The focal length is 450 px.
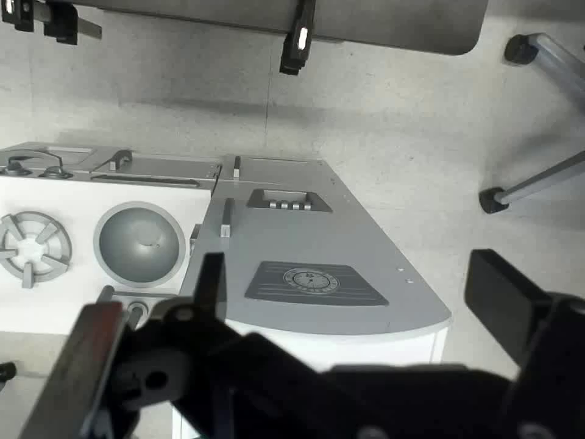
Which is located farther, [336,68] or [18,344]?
[18,344]

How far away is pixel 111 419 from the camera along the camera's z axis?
9.2 cm

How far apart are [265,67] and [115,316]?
3.788 feet

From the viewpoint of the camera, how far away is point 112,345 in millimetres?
98

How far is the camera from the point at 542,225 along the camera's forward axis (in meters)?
1.36

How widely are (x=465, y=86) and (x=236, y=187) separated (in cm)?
78.6

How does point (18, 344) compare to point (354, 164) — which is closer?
point (354, 164)

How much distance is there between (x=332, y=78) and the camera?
1.20 m

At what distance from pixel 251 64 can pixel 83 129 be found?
493 mm

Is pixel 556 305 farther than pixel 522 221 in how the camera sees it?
No

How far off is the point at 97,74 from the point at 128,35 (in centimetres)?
13.2

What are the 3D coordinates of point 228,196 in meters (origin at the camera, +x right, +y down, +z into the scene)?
(-0.104, -0.038, 0.717)

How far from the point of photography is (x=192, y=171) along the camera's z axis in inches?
35.61

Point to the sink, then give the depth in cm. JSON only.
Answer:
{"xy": [142, 246], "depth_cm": 79.8}

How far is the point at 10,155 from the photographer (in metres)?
0.88

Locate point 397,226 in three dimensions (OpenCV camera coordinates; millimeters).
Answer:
(307, 21, 1331)

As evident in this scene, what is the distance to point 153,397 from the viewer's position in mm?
114

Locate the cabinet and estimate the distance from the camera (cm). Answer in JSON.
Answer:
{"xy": [317, 238], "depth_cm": 54.0}

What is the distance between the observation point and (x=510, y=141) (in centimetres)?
128.2
